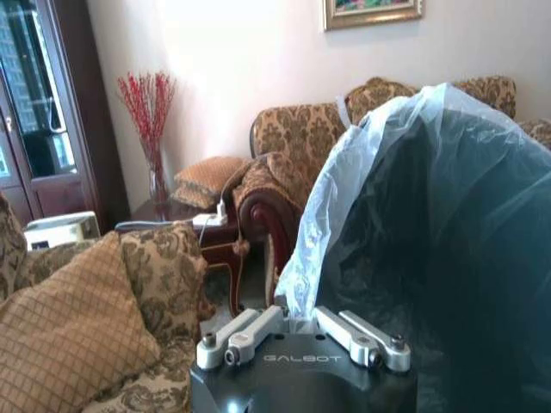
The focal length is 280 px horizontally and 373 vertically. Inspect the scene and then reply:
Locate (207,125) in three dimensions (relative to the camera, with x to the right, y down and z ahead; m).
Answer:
(-0.593, -0.522, 2.310)

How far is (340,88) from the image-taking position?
2.33m

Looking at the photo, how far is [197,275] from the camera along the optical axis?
105.1 cm

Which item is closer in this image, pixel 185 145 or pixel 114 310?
pixel 114 310

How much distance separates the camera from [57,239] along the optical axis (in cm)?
161.0

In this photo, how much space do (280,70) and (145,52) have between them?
1.07m

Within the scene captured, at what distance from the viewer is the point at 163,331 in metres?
0.99

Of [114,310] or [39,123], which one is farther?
[39,123]

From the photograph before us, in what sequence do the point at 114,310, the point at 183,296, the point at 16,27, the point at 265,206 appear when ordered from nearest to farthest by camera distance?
the point at 114,310
the point at 183,296
the point at 265,206
the point at 16,27

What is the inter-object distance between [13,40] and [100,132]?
59.3 centimetres

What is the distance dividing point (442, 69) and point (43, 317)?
282.3 cm

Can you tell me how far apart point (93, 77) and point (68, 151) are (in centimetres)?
45.1

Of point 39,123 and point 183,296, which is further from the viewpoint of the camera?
point 39,123

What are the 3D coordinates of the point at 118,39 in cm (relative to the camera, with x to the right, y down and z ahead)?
(-124.5, -98.5, 213.9)

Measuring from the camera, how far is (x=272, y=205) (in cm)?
154.9

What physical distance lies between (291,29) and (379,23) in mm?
721

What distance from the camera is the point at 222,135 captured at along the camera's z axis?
91.84 inches

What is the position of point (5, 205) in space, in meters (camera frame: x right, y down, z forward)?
(-0.995, -0.010, 1.006)

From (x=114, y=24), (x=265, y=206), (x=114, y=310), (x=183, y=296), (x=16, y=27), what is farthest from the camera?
(x=114, y=24)

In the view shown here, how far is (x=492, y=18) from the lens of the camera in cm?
229.3

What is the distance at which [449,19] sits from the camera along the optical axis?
227.7 cm

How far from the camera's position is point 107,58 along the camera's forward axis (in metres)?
2.16

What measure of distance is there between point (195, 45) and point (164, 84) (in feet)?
1.09
